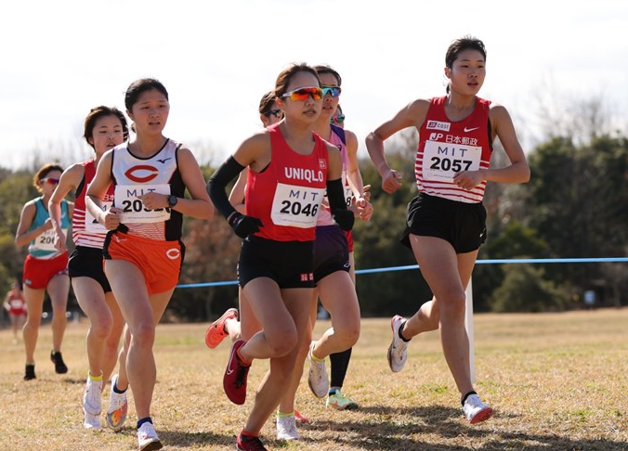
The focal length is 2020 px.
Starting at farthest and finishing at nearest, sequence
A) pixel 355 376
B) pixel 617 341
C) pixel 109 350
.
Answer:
pixel 617 341 > pixel 355 376 > pixel 109 350

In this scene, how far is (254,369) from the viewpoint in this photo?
77.5 feet

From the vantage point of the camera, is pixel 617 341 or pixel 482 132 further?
pixel 617 341

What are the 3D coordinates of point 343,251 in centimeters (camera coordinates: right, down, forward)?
(20, 18, 1406)

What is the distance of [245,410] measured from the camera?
55.6 ft

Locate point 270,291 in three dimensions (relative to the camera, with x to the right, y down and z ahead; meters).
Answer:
(-0.26, 0.41, 12.35)

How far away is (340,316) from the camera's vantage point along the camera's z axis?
1370 centimetres

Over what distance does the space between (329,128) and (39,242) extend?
33.5 ft

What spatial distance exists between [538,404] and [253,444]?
339 cm

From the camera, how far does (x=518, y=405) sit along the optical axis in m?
15.6

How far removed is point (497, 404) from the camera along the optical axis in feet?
52.1

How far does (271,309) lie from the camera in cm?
1220

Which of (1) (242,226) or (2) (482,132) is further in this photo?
(2) (482,132)

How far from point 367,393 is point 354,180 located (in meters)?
2.98

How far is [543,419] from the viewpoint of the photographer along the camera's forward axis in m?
14.4

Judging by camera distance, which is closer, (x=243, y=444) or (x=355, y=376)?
(x=243, y=444)

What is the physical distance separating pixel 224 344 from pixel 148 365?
119 ft

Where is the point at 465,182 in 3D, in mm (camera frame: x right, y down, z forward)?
(1034, -294, 13735)

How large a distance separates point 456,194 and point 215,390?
626 centimetres

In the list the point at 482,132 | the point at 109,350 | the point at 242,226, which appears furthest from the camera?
the point at 109,350

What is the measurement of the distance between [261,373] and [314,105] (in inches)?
412

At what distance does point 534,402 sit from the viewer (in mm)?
15817

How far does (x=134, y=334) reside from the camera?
1349cm
